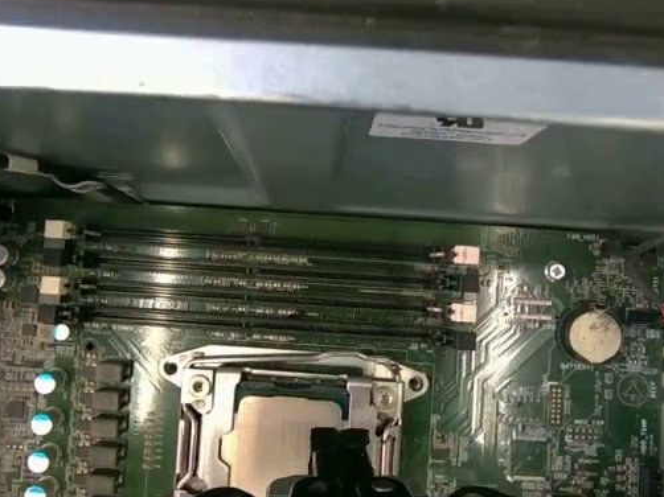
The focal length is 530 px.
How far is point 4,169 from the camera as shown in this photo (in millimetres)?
156

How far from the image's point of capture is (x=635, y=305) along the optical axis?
209mm

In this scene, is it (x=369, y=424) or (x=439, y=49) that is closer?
(x=439, y=49)

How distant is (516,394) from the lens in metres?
0.205

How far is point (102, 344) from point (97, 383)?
0.050 feet

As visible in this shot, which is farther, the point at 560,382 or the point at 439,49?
the point at 560,382

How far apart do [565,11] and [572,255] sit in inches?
6.66

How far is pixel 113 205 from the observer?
199mm

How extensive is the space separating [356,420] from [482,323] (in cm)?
6.1

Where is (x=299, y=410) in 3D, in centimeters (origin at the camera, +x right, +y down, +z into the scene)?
(-1.2, 5.9, 19.2)

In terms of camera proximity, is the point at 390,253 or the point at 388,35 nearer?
the point at 388,35

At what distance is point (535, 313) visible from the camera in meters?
0.207

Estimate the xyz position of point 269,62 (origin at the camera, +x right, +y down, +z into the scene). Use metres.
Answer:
(-0.007, -0.020, 0.056)

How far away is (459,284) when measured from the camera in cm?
19.2

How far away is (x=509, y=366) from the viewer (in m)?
0.205

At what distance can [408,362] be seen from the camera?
7.99 inches

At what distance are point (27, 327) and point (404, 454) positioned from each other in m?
0.153

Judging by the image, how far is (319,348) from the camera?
0.200 meters

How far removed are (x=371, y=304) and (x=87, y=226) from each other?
11.2 cm

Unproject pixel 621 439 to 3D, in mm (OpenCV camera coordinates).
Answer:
(111, 74, 206)

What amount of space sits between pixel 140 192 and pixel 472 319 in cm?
12.9
